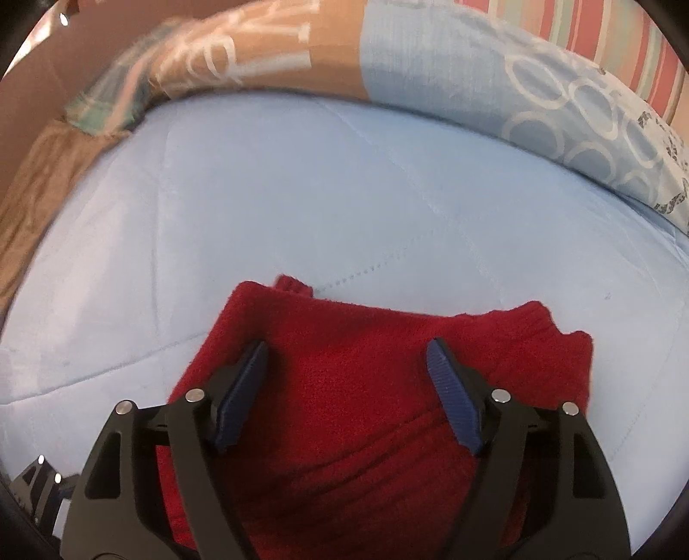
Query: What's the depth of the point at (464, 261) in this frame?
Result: About 18.7 centimeters
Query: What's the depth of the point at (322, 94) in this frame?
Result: About 34.8 centimeters
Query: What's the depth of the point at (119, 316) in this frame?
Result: About 17.8 centimeters
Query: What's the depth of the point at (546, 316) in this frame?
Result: About 14.0 centimeters
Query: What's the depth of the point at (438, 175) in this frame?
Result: About 23.8 centimeters
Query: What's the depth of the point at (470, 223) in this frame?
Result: About 20.6 centimeters
